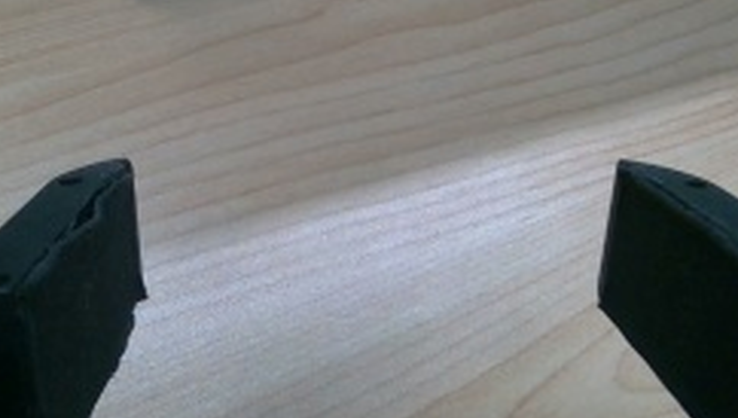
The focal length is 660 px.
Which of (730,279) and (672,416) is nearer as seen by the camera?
(730,279)

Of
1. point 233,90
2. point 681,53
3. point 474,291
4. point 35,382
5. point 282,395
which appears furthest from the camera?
point 681,53

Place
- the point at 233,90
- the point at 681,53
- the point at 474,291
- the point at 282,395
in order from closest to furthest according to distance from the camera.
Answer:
the point at 282,395, the point at 474,291, the point at 233,90, the point at 681,53

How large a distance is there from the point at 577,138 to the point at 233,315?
0.107m

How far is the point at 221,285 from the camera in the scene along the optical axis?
15.0cm

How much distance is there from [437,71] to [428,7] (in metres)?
0.028

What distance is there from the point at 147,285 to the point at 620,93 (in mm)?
145

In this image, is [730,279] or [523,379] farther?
[523,379]

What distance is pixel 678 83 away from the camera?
20.8 cm

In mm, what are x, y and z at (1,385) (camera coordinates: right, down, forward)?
(-38, 18, 66)

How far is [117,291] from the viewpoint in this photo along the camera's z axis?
0.088 metres

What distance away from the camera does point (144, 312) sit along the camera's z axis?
0.470 ft

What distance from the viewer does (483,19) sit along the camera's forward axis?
211mm

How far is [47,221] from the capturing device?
7.7cm

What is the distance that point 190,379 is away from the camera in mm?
138

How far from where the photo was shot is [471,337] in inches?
6.04

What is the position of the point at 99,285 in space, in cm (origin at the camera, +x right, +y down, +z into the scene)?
(-3.4, 1.0, 8.2)

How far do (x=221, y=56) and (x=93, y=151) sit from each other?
0.153 ft

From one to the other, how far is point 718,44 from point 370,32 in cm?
11.4

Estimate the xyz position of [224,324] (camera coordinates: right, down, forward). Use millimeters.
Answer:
(-32, 25, 145)

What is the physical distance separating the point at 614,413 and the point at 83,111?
0.479ft

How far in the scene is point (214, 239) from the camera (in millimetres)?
155

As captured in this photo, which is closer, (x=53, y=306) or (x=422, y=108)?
(x=53, y=306)
